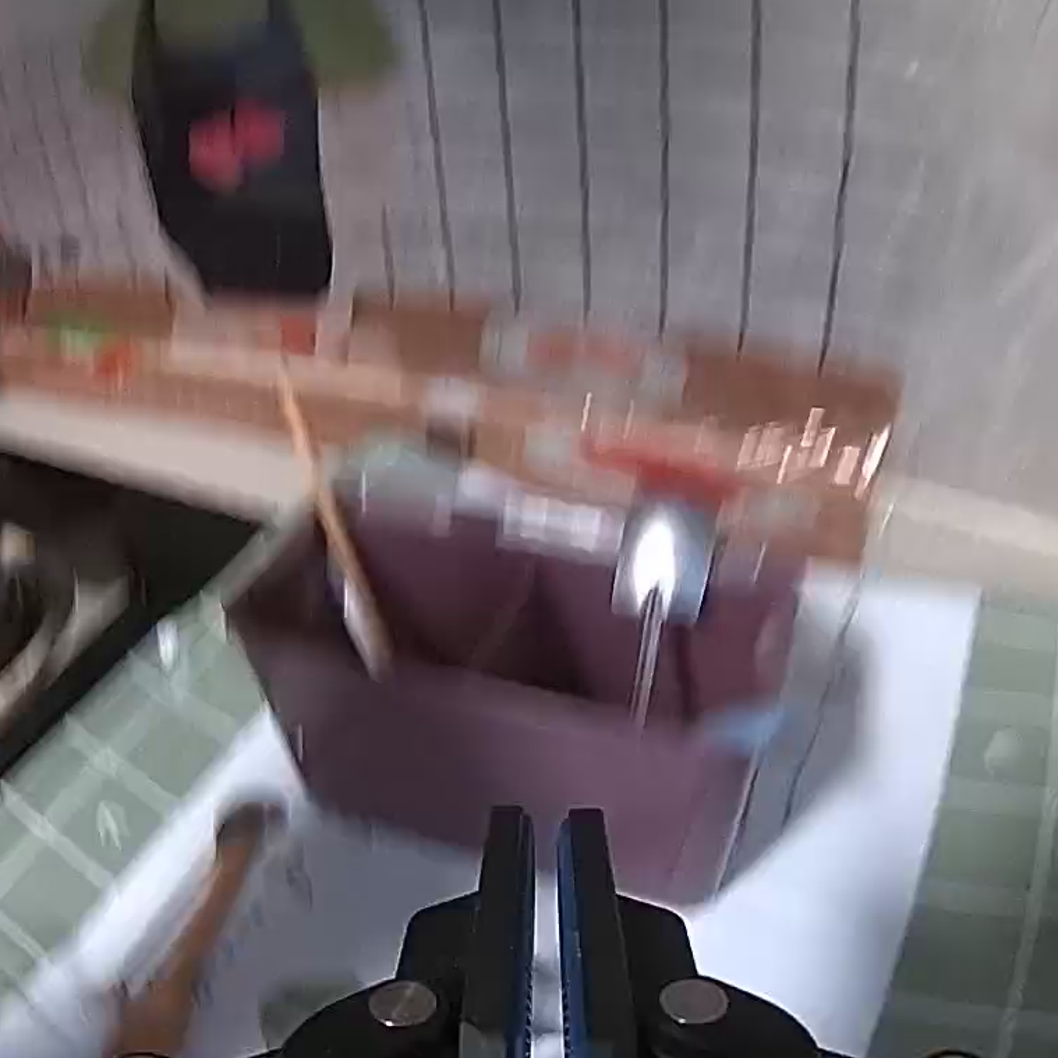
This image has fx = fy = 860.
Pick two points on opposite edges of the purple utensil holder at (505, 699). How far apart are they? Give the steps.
Actual span ≈ 11.6 cm
Opposite edges: (475, 848), (523, 544)
Span in pixels = √((523 − 475)² + (848 − 544)²) = 308 px
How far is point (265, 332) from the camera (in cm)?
53.0
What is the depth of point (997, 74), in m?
0.252
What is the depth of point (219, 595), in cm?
43.5
